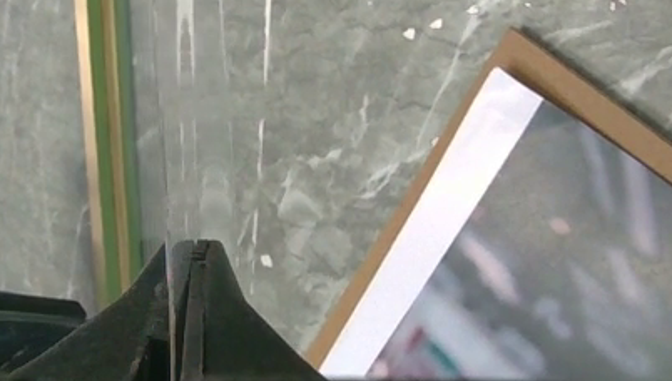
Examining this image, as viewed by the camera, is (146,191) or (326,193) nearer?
(326,193)

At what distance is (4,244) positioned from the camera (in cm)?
55.0

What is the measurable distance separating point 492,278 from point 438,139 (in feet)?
0.151

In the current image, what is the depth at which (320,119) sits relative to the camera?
27.4 centimetres

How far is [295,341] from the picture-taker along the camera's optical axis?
12.17 inches

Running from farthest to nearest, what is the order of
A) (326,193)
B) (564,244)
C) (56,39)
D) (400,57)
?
(56,39)
(326,193)
(400,57)
(564,244)

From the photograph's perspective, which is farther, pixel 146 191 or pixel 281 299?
pixel 146 191

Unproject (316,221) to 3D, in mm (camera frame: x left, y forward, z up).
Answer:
(9, 286, -12)

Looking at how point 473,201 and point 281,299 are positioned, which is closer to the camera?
point 473,201

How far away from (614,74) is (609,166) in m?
0.024

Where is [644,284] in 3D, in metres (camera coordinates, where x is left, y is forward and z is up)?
(-0.077, 0.199, -0.024)

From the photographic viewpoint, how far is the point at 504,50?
215 mm

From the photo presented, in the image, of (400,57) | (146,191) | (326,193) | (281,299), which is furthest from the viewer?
(146,191)

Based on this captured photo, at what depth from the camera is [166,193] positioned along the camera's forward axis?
1.186ft

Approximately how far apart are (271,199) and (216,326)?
0.209 m

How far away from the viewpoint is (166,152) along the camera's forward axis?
1.164 ft

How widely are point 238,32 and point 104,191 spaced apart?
0.420ft

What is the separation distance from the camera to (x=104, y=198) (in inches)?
14.64

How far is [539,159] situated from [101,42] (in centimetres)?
23.2

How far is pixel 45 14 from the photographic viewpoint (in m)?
0.423

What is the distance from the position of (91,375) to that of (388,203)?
0.189 metres

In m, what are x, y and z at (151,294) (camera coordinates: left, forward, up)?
(0.028, 0.105, -0.016)

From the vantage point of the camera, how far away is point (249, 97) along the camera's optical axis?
0.986 ft
